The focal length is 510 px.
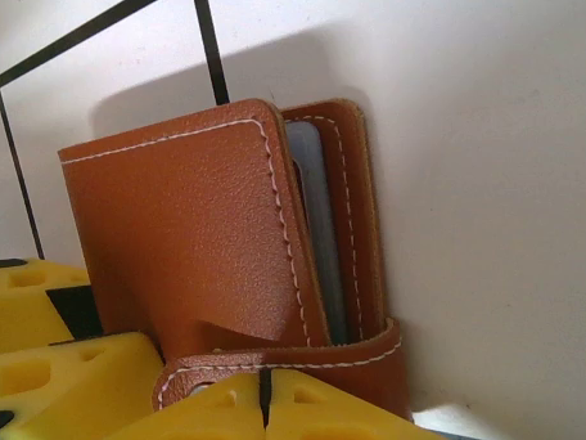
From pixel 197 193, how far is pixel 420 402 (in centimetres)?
5.8

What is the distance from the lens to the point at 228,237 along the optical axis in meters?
0.093

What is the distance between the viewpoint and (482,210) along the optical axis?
0.083m

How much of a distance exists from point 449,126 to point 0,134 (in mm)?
155

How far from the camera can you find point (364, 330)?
9.5cm

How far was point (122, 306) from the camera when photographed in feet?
0.398

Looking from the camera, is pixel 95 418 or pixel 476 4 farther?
pixel 95 418

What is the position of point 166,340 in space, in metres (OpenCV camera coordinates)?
(-0.029, 0.027, 0.114)

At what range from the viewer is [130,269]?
0.376 feet

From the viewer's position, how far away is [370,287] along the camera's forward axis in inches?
3.67

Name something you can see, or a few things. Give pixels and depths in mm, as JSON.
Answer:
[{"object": "strap", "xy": [282, 360], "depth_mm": 89}]

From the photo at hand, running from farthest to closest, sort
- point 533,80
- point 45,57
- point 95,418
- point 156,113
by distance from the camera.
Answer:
point 45,57 > point 156,113 > point 95,418 > point 533,80

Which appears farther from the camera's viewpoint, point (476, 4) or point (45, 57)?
point (45, 57)

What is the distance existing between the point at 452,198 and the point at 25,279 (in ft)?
0.393

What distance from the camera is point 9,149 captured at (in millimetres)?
168

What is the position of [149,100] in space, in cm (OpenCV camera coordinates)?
(-3.5, -2.9, 12.2)

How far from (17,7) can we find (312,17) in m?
0.105

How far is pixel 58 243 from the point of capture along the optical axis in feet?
0.540
